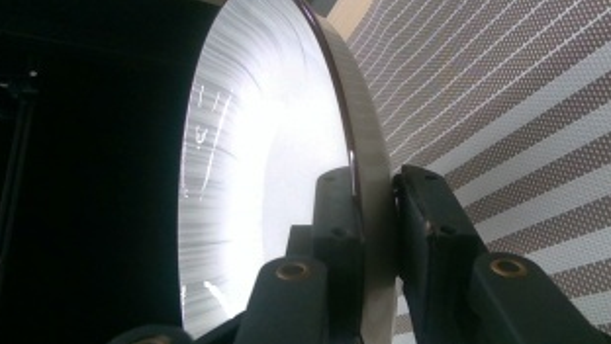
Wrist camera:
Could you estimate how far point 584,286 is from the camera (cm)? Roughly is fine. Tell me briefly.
The estimated depth of point 584,286 from the camera is 16 cm.
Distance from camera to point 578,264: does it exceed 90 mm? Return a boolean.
true
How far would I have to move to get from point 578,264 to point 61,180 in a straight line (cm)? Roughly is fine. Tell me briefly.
The segment joining point 578,264 and point 61,180 has a length of 142 cm.
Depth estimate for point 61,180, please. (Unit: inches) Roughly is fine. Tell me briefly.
Measured from the camera, point 61,180 is 52 in away.
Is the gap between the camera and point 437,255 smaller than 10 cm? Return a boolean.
true
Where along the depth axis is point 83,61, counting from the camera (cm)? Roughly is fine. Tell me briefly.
The estimated depth of point 83,61 from the camera is 136 cm.
